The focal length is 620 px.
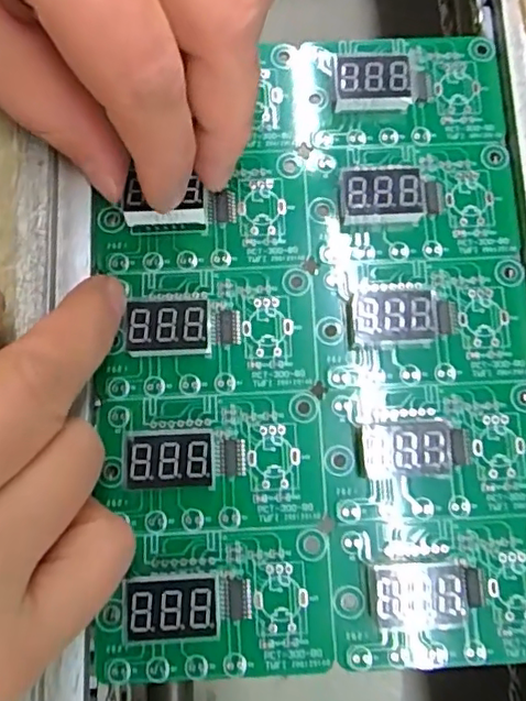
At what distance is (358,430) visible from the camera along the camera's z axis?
0.172 metres

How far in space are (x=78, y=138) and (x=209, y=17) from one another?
4.9 centimetres

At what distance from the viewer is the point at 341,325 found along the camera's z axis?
0.581 feet

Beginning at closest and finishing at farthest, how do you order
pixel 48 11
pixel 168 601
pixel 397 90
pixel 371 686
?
pixel 48 11 < pixel 168 601 < pixel 397 90 < pixel 371 686

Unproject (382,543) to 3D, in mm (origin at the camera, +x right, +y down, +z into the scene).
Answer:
(32, 52, 166)

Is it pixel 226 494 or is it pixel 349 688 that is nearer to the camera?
pixel 226 494

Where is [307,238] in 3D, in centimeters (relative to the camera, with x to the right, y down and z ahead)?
(1.3, -3.3, 18.3)

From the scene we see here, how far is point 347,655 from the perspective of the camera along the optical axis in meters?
0.161

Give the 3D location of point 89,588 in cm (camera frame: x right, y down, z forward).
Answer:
(-3.8, 5.2, 13.6)

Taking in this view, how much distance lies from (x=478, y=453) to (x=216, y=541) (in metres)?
0.076

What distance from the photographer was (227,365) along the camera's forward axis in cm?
17.6

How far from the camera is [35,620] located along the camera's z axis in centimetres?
12.5

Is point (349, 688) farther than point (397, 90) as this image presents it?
Yes

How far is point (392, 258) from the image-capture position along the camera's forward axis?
181mm

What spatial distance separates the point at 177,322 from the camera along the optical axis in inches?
6.75

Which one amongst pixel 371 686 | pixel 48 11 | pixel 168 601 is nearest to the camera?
pixel 48 11

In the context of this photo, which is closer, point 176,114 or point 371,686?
point 176,114

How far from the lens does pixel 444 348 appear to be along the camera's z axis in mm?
175

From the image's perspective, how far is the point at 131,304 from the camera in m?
0.171

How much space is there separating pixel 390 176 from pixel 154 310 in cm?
7.8

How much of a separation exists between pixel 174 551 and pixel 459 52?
0.565ft

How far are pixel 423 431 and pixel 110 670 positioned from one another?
0.102 meters
